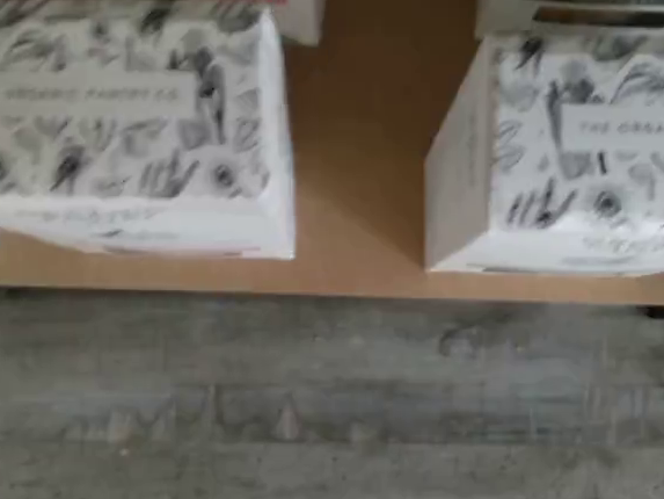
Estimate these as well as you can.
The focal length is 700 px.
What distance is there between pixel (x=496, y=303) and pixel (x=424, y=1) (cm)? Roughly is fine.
about 20 cm
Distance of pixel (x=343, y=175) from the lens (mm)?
about 407 mm
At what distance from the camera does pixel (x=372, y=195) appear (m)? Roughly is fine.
about 0.41 m
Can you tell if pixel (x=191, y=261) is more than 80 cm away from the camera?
nope
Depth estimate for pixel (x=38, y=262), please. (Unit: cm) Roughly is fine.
about 40 cm
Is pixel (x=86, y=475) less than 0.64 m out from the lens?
yep
